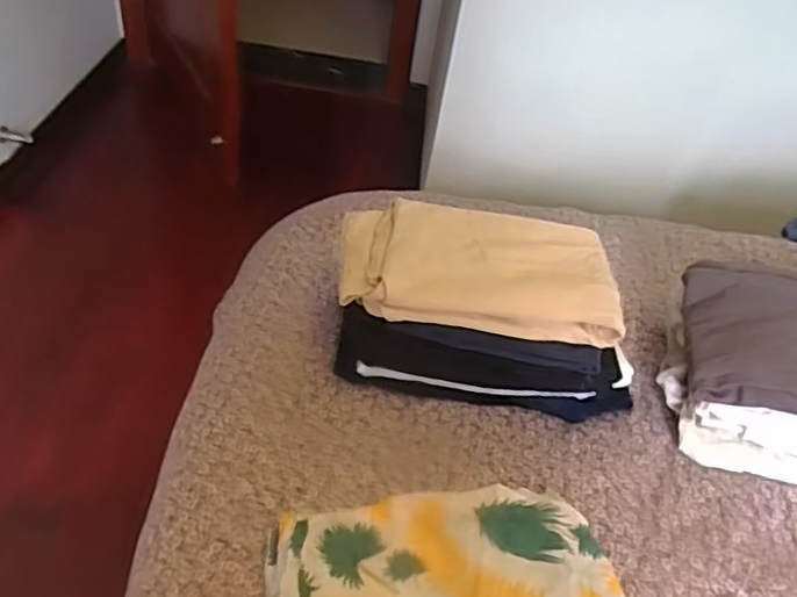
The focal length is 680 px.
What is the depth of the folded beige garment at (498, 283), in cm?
70.6
